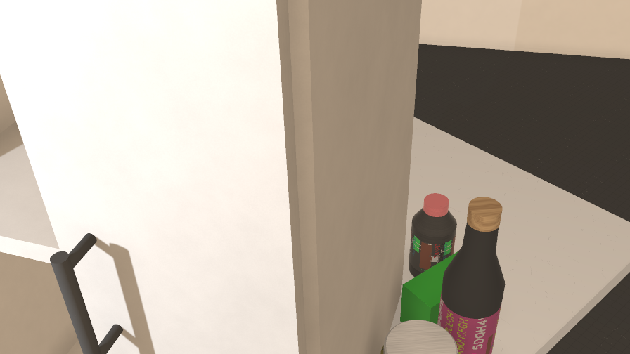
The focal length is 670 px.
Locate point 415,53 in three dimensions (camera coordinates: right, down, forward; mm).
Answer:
(96, -118, 633)

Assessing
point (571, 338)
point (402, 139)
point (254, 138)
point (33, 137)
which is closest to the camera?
point (254, 138)

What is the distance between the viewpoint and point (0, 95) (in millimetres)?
592

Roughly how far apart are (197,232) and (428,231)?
464mm

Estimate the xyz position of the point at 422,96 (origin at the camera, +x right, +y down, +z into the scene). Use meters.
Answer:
(0.441, -0.331, 2.748)

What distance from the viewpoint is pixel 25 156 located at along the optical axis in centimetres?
56.7

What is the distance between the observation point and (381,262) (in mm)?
640

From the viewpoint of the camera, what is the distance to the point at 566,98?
270.2cm

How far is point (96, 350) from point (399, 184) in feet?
1.119

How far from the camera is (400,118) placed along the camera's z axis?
609mm

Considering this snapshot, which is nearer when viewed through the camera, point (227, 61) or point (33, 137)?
point (227, 61)

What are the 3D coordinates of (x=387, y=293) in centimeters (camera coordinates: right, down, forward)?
(7.7, 12.4, 71.4)

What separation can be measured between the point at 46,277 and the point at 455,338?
427mm

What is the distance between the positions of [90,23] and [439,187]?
75.3cm

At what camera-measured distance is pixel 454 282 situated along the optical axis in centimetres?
64.6

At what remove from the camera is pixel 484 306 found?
0.643m

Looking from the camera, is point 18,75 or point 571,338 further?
point 571,338

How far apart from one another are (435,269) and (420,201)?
0.215 meters

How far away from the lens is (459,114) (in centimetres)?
262.3

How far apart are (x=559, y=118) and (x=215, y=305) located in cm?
239.8

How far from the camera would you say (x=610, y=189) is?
221.2 centimetres

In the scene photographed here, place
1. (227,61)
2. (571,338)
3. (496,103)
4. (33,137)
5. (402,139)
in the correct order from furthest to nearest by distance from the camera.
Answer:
(496,103) → (571,338) → (402,139) → (33,137) → (227,61)

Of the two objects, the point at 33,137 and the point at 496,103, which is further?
the point at 496,103
